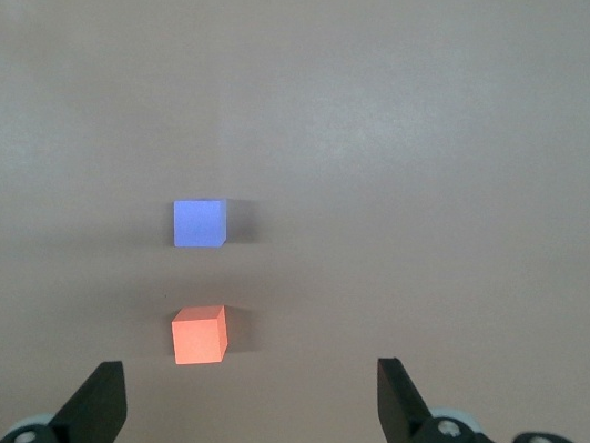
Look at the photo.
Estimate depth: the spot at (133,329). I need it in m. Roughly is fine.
0.63 m
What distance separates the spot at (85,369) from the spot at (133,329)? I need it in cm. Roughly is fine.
10 cm
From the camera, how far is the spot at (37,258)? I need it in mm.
615 mm
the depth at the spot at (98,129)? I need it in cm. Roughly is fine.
59 cm
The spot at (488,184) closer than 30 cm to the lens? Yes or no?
no
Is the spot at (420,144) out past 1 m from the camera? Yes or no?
no
